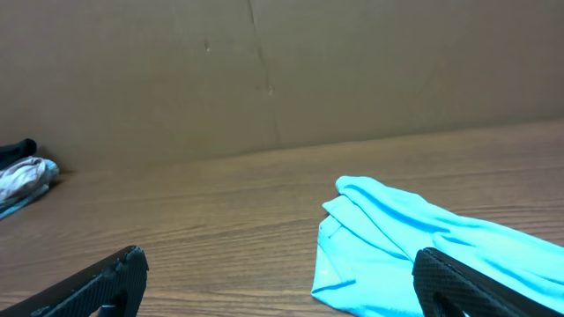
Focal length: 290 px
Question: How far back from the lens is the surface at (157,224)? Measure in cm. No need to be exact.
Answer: 47 centimeters.

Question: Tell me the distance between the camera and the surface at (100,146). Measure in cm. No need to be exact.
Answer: 70 centimeters.

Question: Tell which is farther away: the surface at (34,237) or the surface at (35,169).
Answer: The surface at (35,169).

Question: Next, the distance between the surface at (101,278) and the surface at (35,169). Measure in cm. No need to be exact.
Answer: 76 centimeters.

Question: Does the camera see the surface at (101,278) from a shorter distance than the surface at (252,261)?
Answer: Yes.

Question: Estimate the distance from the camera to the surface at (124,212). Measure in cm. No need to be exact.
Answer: 52 centimeters.

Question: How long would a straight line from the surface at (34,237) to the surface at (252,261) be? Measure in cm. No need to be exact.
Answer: 42 centimeters.

